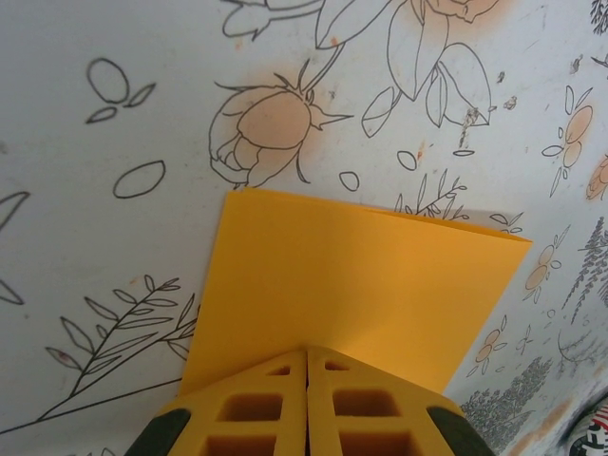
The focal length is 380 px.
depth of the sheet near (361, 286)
~89 mm
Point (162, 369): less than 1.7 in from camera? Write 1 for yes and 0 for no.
0
